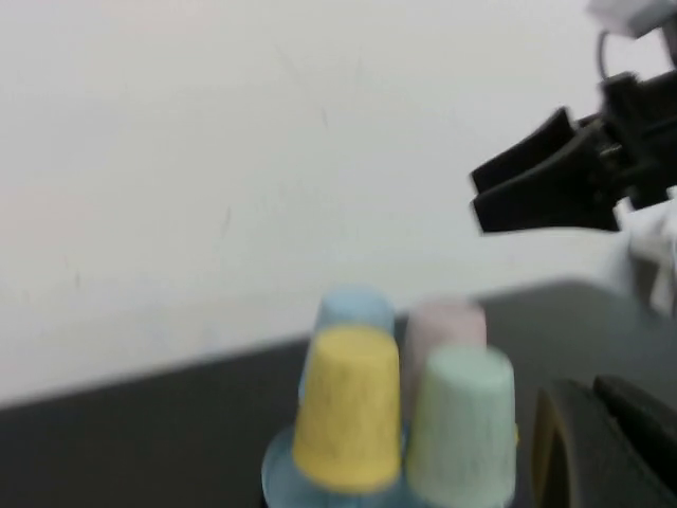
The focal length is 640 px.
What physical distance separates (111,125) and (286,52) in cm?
17.8

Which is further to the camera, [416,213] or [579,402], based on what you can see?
[416,213]

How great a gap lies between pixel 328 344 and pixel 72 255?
27.3cm

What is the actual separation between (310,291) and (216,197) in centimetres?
17.4

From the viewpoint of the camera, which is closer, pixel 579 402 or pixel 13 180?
pixel 579 402

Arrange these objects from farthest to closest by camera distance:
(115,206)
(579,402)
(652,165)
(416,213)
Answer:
(416,213)
(115,206)
(652,165)
(579,402)

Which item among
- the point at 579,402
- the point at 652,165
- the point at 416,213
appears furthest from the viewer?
the point at 416,213

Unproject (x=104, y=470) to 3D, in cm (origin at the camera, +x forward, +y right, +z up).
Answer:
(47.7, -17.4, -15.5)

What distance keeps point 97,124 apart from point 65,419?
0.796 ft

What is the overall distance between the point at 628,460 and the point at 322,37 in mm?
593

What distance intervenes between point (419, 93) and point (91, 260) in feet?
1.296

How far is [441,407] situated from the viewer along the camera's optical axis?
385 millimetres

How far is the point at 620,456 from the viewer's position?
0.284 ft

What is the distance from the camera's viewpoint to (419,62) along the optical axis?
2.332ft

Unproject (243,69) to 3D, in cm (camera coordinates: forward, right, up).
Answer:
(58.7, -8.8, 17.3)

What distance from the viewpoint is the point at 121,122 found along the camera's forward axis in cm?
53.6

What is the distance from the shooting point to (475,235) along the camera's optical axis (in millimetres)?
891

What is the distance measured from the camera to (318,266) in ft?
2.386

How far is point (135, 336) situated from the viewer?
0.612 m

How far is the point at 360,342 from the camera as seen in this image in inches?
15.83

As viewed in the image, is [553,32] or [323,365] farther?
[553,32]

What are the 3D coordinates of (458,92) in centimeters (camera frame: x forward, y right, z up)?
(76.7, 13.9, 19.9)

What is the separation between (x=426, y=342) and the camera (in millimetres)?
451
